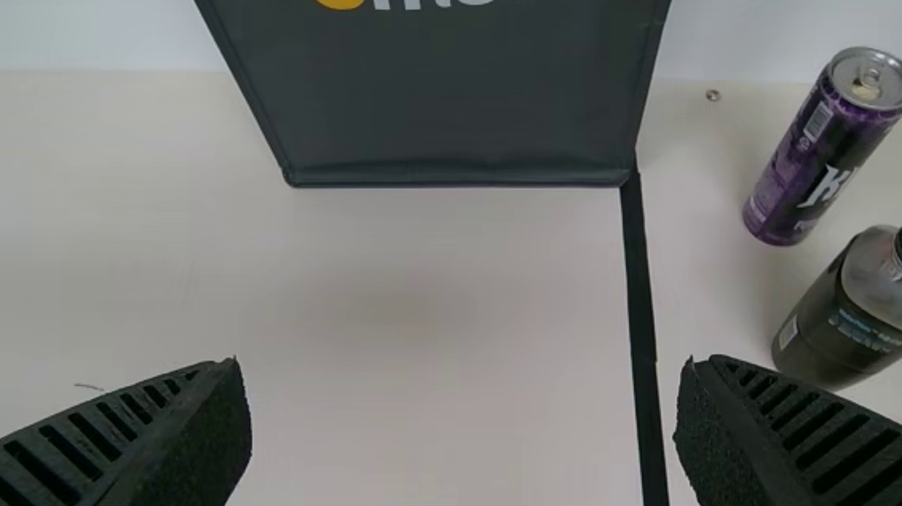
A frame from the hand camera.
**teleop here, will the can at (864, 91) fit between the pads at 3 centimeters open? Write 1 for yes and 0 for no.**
0

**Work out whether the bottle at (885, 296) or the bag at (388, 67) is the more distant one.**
the bag

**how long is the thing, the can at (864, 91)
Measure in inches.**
6.1 inches

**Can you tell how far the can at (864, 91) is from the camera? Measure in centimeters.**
39.0 centimeters

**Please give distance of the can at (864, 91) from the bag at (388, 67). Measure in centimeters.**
30.5 centimeters

